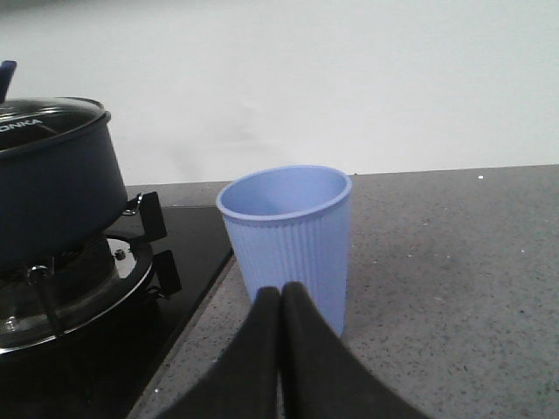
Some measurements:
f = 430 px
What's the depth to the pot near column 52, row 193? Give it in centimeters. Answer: 30.4
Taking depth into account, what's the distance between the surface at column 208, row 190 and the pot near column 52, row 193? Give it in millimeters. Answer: 282
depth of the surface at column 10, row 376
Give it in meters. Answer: 0.288
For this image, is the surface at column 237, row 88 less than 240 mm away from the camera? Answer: nope
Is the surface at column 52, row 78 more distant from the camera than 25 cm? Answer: yep
